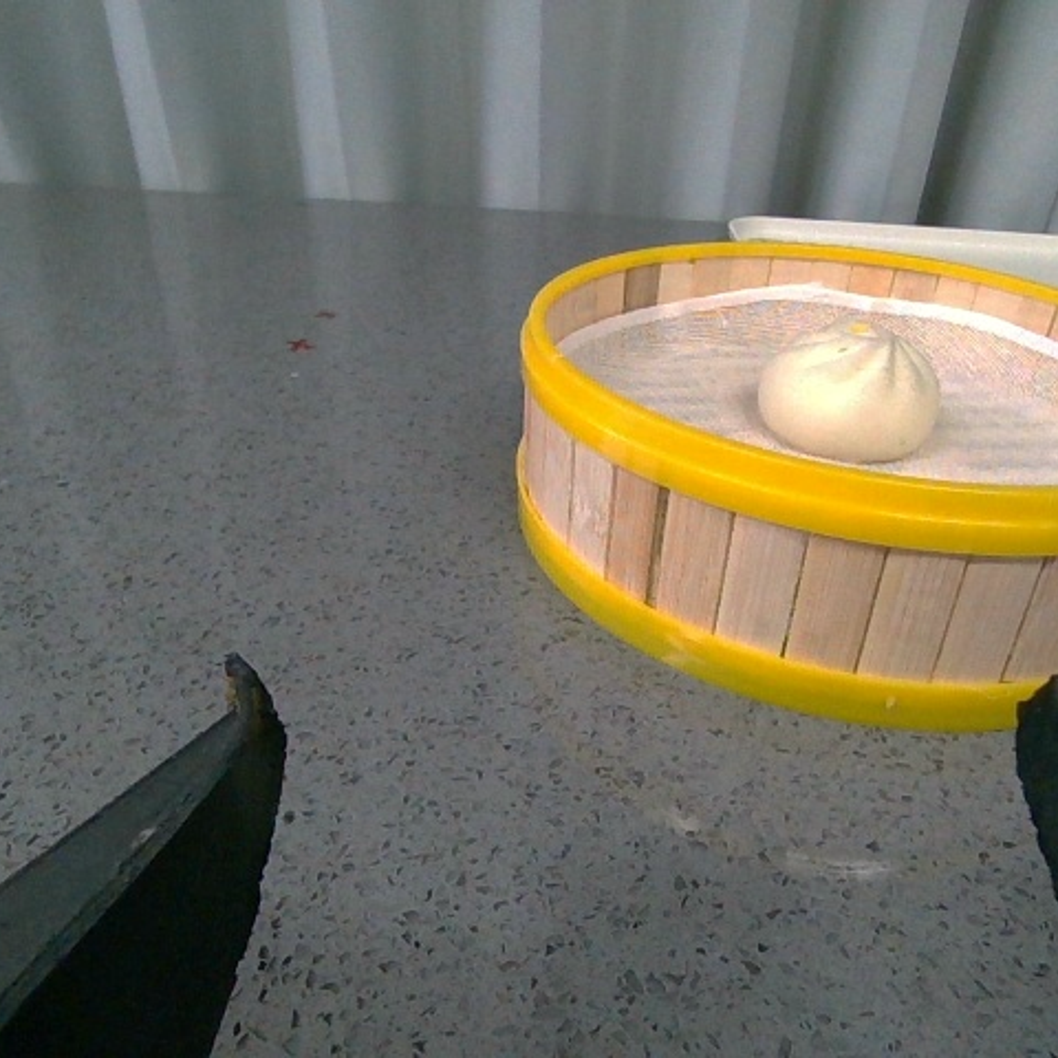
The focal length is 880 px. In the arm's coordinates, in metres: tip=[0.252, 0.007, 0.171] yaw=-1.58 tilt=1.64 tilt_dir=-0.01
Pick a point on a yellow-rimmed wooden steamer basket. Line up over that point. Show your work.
Yellow-rimmed wooden steamer basket: pixel (829, 598)
Where the gripper would land: below the image
Gap right in the image ≈ 0.054 m
Gap up in the image ≈ 0.095 m
Image right, in the arm's axes = (cos(yaw), sin(yaw)) = (cos(-1.58), sin(-1.58)) = (-0.009, -1.000)
Image up, in the arm's axes = (-sin(yaw), cos(yaw)) = (1.000, -0.009)
Move = gap right × image right + gap up × image up = 0.054 × (-0.009, -1.000) + 0.095 × (1.000, -0.009) = (0.095, -0.055) m
Goal = tip + move = (0.252, 0.007) + (0.095, -0.055) = (0.347, -0.048) m
Length of the move = √(0.095² + (-0.055)²) = 0.110 m
Lined up already (within 0.02 m)? 0.110 ≥ 0.02, so no
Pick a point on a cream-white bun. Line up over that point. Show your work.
Cream-white bun: pixel (849, 395)
Where the gripper would land: below the image
Gap right in the image ≈ 0.079 m
Gap up in the image ≈ 0.180 m
Image right, in the arm's axes = (cos(yaw), sin(yaw)) = (cos(-1.58), sin(-1.58)) = (-0.009, -1.000)
Image up, in the arm's axes = (-sin(yaw), cos(yaw)) = (1.000, -0.009)
Move = gap right × image right + gap up × image up = 0.079 × (-0.009, -1.000) + 0.180 × (1.000, -0.009) = (0.179, -0.081) m
Goal = tip + move = (0.252, 0.007) + (0.179, -0.081) = (0.431, -0.074) m
Length of the move = √(0.179² + (-0.081)²) = 0.196 m
Lined up already (within 0.02 m)? 0.196 ≥ 0.02, so no
